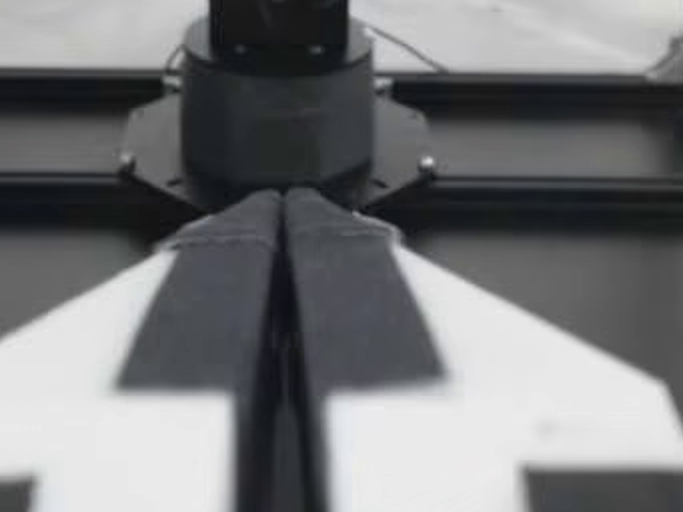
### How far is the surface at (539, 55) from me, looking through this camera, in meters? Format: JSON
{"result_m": 0.992}

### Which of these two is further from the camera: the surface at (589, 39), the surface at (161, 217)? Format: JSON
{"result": "surface at (589, 39)"}

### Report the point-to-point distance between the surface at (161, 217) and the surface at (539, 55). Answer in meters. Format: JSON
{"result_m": 0.380}

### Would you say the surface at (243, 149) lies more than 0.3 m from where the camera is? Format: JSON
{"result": true}

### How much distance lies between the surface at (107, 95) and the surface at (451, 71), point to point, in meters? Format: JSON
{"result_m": 0.248}

